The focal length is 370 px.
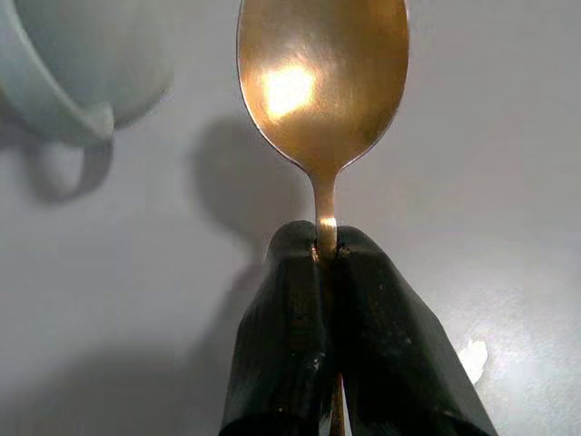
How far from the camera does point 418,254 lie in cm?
12.0

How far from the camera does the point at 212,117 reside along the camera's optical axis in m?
0.148

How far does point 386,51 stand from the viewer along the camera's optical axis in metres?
0.099

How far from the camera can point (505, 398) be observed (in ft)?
0.346

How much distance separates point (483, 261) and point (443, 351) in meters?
0.071

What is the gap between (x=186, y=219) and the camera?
0.130m

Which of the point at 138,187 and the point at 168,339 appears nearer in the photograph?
the point at 168,339

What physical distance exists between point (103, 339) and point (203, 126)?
8.4 centimetres

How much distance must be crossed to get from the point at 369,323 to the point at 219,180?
0.292ft

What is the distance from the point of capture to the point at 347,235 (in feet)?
0.317

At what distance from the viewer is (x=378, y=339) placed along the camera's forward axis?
0.060 m

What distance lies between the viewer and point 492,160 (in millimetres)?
134

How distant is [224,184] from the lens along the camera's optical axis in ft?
0.443

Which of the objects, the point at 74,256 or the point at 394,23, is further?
the point at 74,256

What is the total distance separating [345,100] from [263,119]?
0.023 meters

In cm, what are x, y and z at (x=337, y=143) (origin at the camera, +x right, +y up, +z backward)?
(1.3, 1.9, -10.1)

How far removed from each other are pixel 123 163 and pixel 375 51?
0.326 feet

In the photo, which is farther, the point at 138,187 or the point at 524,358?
the point at 138,187

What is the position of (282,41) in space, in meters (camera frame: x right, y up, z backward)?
(-0.002, 0.047, -0.099)

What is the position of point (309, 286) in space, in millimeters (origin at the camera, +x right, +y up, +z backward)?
(4, -13, -68)

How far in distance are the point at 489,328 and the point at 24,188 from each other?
0.170 m
